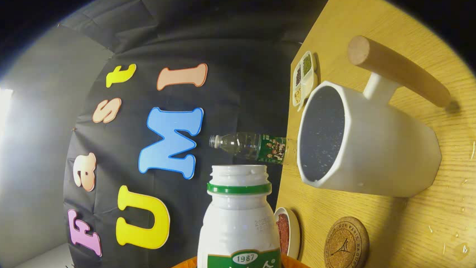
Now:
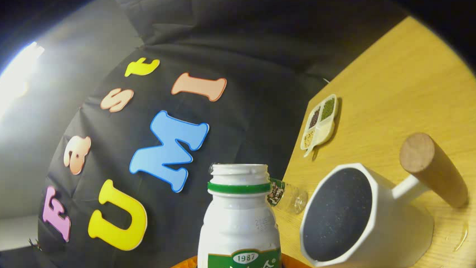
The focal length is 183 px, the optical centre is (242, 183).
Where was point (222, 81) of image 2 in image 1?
[202, 66]
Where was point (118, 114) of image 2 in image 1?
[112, 123]
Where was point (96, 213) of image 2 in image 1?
[120, 220]
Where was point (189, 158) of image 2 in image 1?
[192, 143]
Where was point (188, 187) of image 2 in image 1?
[199, 171]
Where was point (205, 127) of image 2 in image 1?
[200, 111]
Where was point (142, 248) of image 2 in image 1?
[171, 242]
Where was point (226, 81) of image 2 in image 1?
[206, 65]
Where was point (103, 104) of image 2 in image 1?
[95, 118]
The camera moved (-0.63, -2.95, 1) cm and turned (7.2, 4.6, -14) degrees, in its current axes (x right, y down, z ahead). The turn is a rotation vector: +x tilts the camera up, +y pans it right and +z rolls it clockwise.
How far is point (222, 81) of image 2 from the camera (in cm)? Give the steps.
In image 1: (202, 66)
Lens distortion: too large to triangulate
Depth ~ 83.2 cm
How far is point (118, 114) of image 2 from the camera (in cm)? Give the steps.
In image 1: (112, 123)
Lens distortion: too large to triangulate
Depth ~ 76.3 cm
